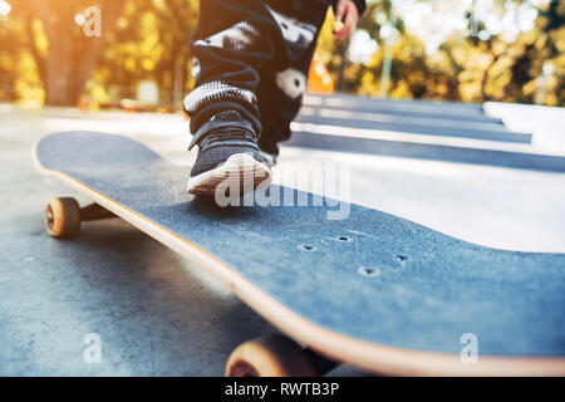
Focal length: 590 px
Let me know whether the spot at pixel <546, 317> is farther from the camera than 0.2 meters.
Yes
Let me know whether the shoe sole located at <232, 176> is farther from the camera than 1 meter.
No
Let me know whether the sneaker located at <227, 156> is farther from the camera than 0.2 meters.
Yes
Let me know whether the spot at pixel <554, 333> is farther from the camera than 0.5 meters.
No
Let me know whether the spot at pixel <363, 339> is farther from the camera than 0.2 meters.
Yes
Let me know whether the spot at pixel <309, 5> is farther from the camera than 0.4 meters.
Yes
